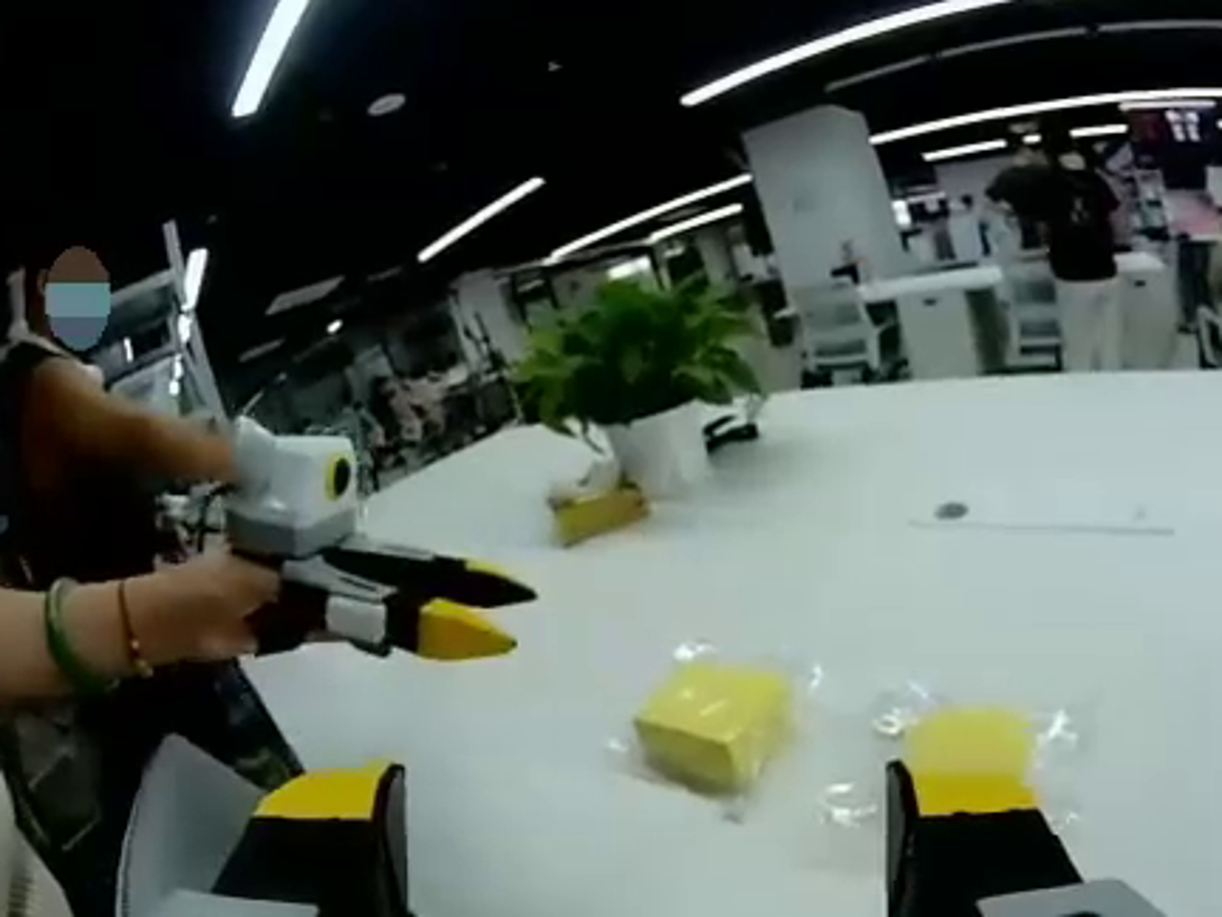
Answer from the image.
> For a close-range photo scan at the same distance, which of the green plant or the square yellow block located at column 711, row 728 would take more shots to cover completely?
The green plant
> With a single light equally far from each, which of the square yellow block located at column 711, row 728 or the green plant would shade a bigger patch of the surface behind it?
The green plant
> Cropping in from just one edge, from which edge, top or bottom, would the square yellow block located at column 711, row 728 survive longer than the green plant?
Top
